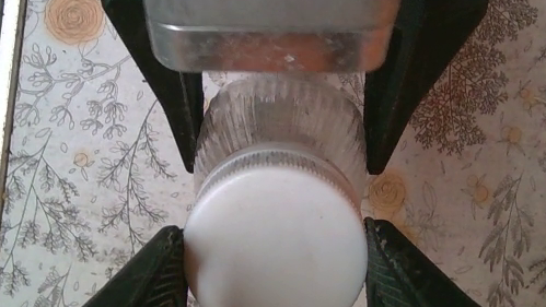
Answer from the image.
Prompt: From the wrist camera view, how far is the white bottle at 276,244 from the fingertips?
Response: roughly 0.8 centimetres

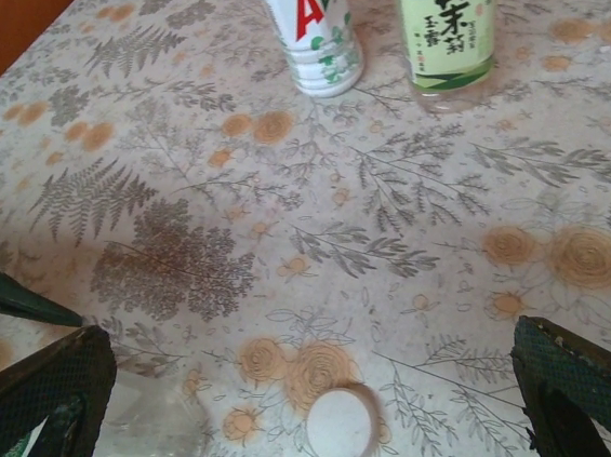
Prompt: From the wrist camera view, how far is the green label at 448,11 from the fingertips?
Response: roughly 22.9 centimetres

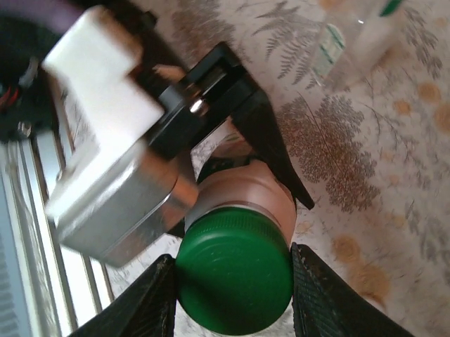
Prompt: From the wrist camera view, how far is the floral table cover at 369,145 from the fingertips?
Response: roughly 28.8 centimetres

